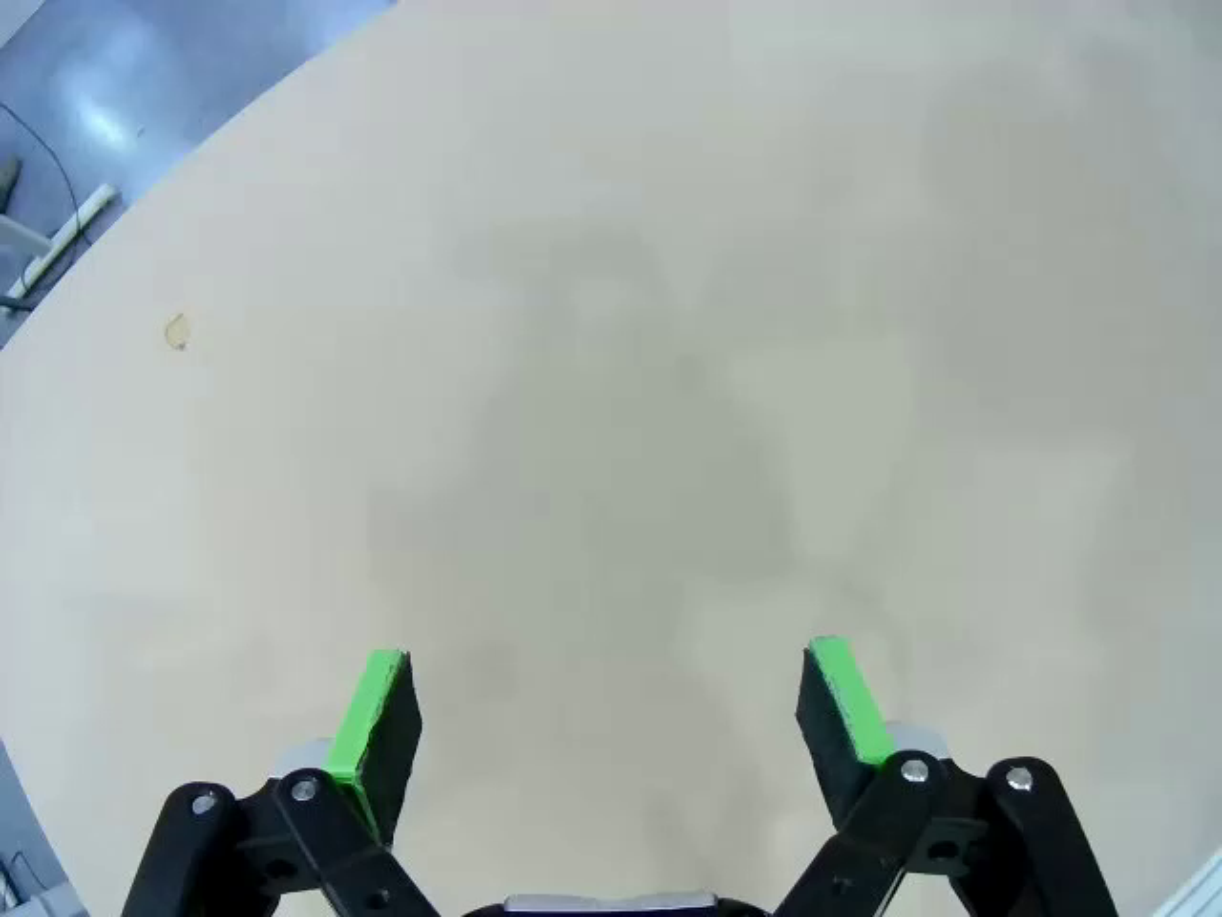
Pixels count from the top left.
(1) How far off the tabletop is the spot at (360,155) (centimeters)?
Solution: 0.0
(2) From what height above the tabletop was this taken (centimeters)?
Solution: 25.5
